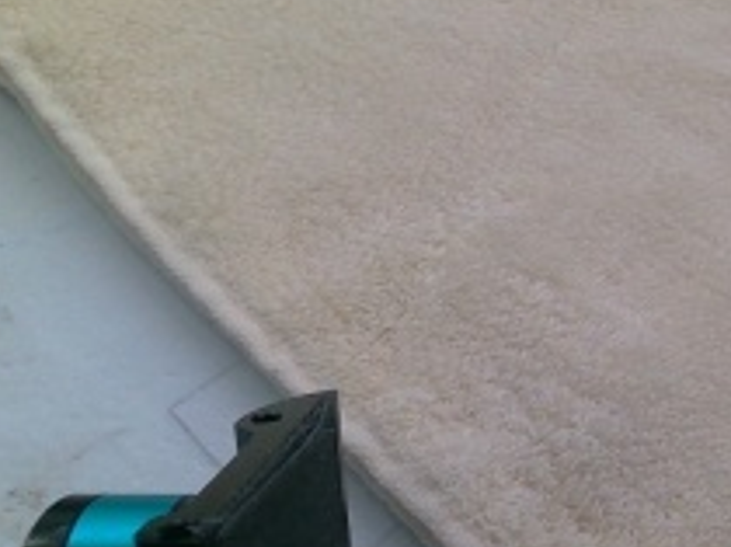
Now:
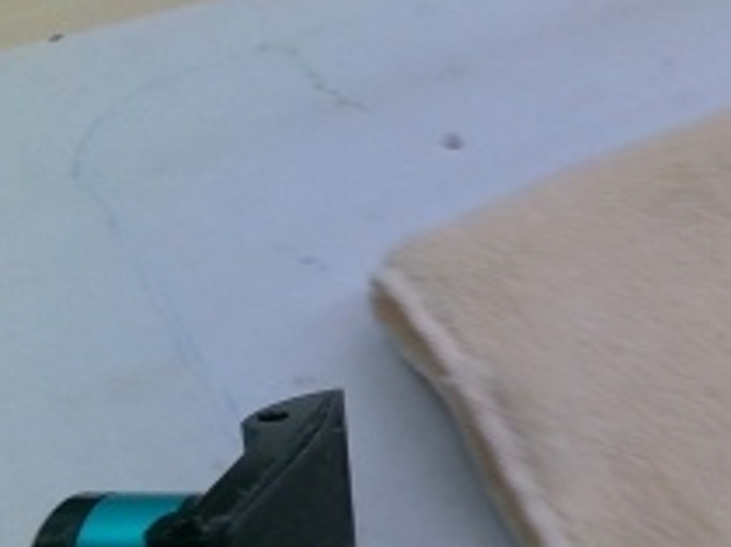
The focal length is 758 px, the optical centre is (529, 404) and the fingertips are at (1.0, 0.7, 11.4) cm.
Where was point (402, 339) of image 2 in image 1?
[1, 85]
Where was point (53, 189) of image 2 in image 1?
out of view
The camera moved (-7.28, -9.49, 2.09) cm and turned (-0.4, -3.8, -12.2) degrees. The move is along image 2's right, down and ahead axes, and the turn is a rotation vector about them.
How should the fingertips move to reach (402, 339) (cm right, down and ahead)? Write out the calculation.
Match in image 1: (1, 85)
Lens distortion: small
Without the rotation = (1, 85) rotated by (0.4, 3.8, 12.2) degrees = (146, -4)
Disparity in y = -4 − 339 = -343 px
Pixels from centre = -4 − 404 = -408 px
Depth = (focal length × move down − pixels from centre × move ahead) ÷ disparity = (758 × (-9.49) − (-408) × 2.09) ÷ (-343) = (-7193.42 − (-852.72)) ÷ (-343) = -6340.7 ÷ (-343) = 18.5 cm
Right of the camera = (x − centre x) × depth ÷ focal length = (402 − 529) × 18.5 ÷ 758 = -3.1 cm
Down from the camera = (y − centre y) × depth ÷ focal length = (339 − 404) × 18.5 ÷ 758 = -1.6 cm
From the fingertips = (right, down, depth) − fingertips = (-3.1, -1.6, 18.5) − (1.0, 0.7, 11.4) = (-4.1, -2.3, 7.1) cm
Between the fingers? no
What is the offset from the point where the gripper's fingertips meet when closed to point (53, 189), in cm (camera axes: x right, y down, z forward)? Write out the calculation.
Match in image 1: out of view, so can't triangulate
Depth ≈ 19.2 cm
Right of the camera ≈ -12.2 cm
Down from the camera ≈ -5.5 cm
From the fingertips = (right, down, depth) − fingertips = (-12.2, -5.5, 19.2) − (1.0, 0.7, 11.4) = (-13.2, -6.2, 7.8) cm
Between the fingers? no
